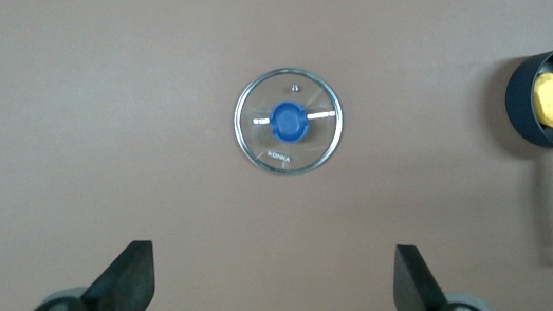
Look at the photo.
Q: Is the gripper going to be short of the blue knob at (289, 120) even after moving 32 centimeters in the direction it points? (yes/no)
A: Yes.
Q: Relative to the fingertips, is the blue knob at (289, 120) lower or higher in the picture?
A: Higher.
